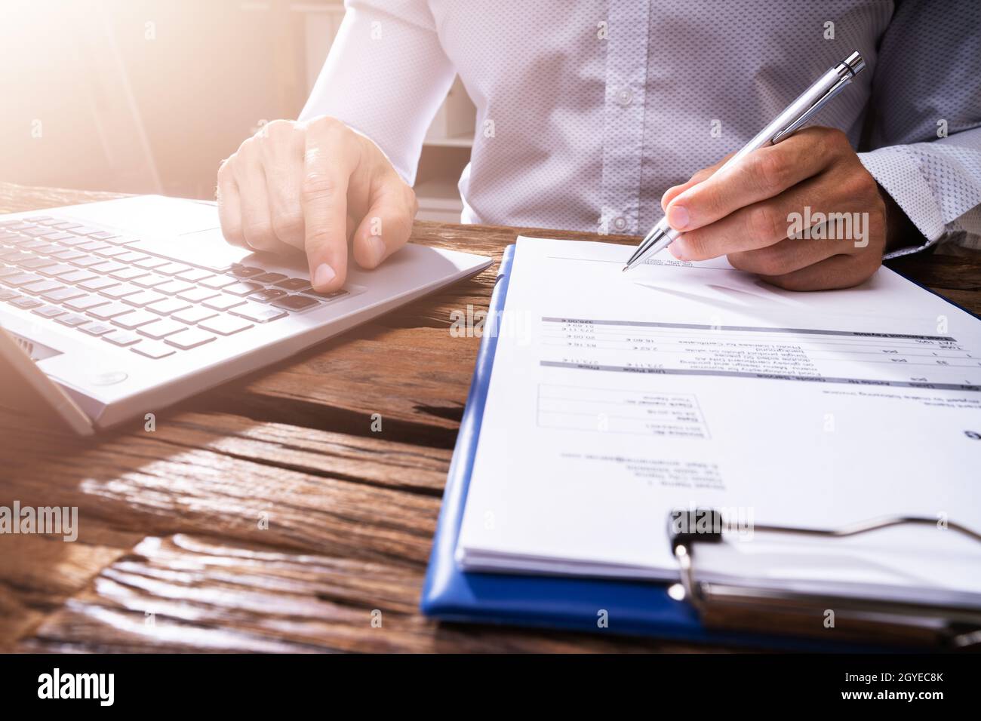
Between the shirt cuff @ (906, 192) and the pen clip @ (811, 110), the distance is 4.2 inches.
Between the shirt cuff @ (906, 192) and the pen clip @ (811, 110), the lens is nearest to the pen clip.
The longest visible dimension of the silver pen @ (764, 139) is 5.1 inches.
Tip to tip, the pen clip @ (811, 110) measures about 1.6 inches.
